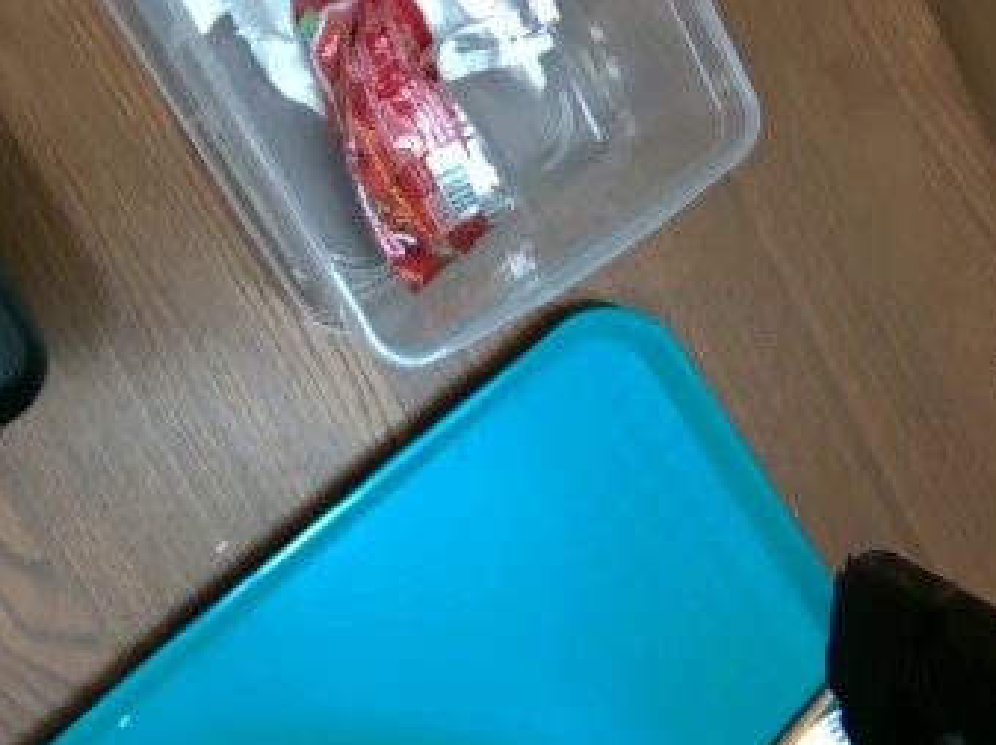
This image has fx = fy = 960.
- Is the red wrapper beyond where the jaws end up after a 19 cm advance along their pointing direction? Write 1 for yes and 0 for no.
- 1
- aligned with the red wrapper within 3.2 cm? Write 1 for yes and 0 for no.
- 0
